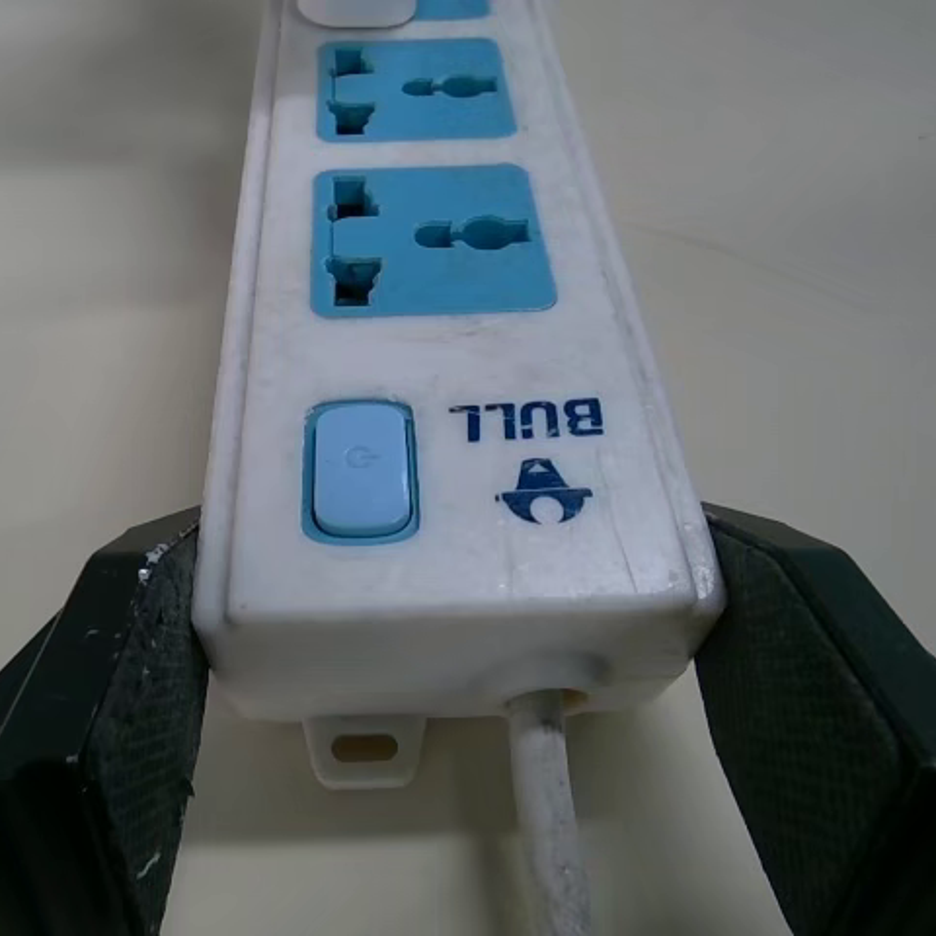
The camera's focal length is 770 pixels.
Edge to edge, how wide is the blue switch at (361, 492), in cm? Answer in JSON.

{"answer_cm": 1.2}

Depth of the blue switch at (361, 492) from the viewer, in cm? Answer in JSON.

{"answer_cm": 8.5}

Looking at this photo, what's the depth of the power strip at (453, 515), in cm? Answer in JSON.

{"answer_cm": 8.3}

